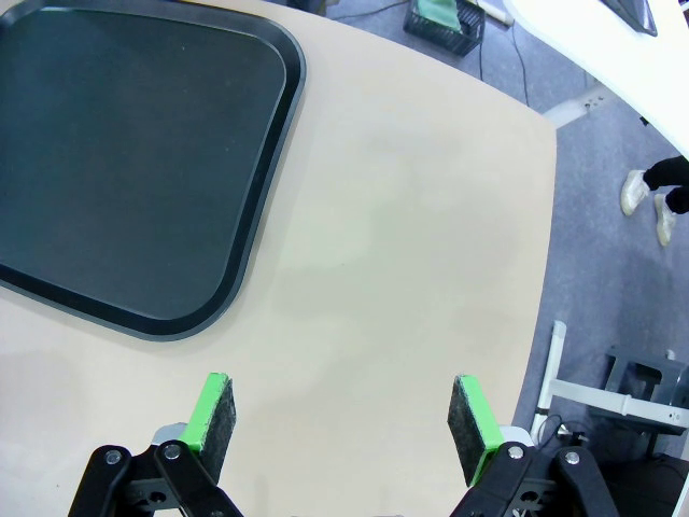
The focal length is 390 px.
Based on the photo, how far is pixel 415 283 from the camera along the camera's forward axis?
1.015 ft

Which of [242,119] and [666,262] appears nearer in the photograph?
[242,119]

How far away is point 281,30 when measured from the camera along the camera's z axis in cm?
28.3

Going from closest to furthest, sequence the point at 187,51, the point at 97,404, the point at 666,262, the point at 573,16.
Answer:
the point at 97,404 → the point at 187,51 → the point at 573,16 → the point at 666,262

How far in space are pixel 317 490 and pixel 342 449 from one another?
0.137ft

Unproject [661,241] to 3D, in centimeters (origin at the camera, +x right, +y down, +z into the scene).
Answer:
(159.8, -12.4, 150.5)

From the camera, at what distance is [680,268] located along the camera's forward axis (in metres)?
1.56

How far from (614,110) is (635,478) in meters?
1.75

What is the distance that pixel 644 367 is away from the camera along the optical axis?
1354 millimetres

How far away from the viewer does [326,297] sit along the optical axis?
11.45 inches

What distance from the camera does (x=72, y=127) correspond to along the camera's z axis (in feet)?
0.80

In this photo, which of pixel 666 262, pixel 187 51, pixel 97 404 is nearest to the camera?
pixel 97 404

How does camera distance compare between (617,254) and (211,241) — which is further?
(617,254)

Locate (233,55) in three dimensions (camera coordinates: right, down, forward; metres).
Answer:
(-0.093, -0.174, 0.280)

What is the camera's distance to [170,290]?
25.8cm

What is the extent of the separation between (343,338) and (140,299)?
6.06 inches

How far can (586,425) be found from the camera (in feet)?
4.33

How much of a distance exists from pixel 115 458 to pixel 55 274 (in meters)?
0.23

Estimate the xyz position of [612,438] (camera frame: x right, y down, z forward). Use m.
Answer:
(1.221, 0.791, 1.362)

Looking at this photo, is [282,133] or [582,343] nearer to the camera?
[282,133]

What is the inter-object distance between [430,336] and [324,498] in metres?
0.16

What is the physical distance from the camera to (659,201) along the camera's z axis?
4.937ft

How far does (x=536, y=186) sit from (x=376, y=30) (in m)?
1.20
